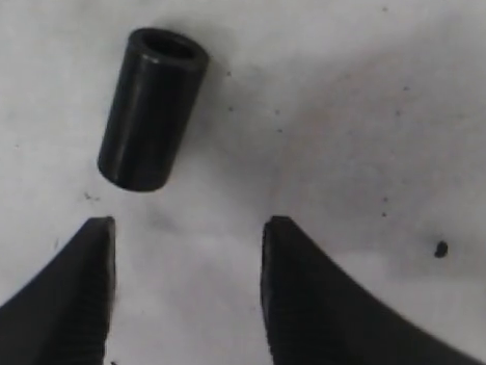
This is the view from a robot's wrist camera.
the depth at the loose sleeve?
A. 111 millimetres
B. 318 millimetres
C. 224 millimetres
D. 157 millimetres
A. 111 millimetres
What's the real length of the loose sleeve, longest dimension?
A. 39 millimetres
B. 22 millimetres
A. 39 millimetres
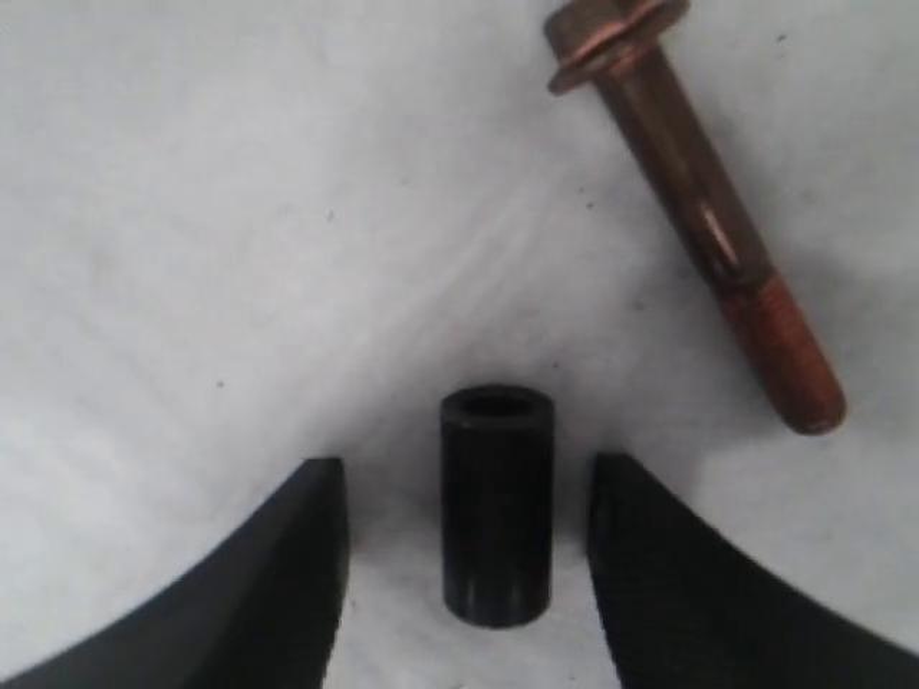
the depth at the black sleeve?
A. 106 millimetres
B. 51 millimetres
A. 106 millimetres
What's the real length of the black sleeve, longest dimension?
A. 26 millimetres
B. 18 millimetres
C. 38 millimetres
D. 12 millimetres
C. 38 millimetres
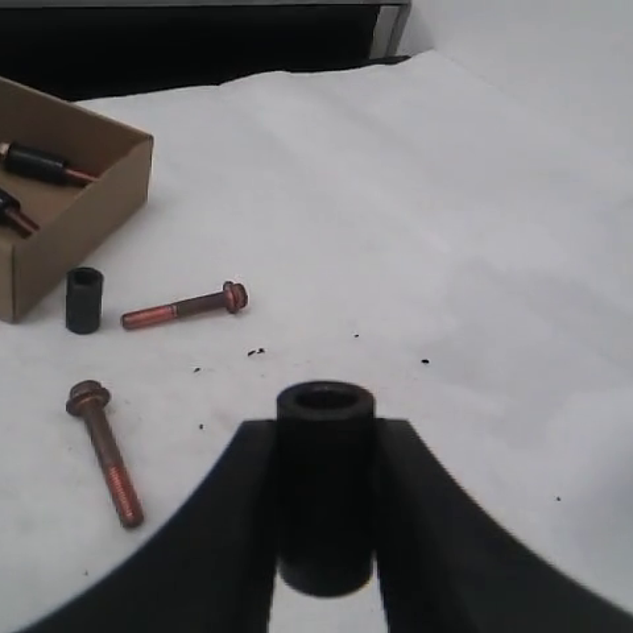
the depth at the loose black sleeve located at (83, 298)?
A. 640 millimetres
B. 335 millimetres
B. 335 millimetres
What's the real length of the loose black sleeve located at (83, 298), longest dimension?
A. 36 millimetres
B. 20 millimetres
A. 36 millimetres
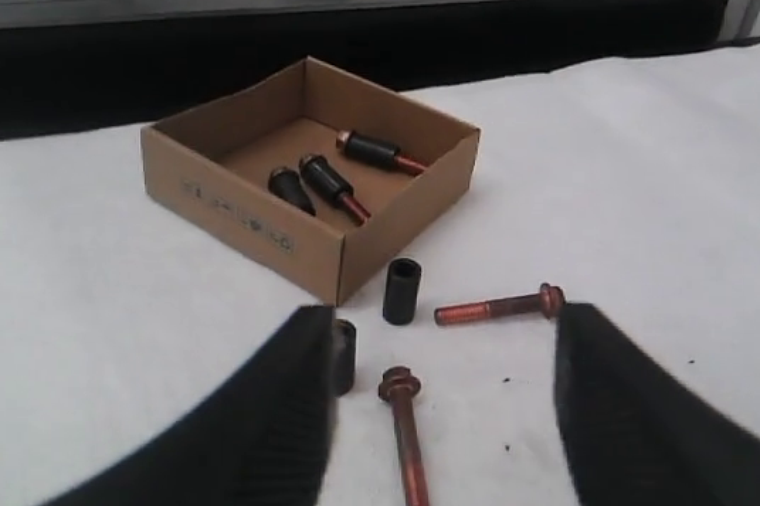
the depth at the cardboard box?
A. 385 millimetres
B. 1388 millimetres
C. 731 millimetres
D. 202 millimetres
A. 385 millimetres
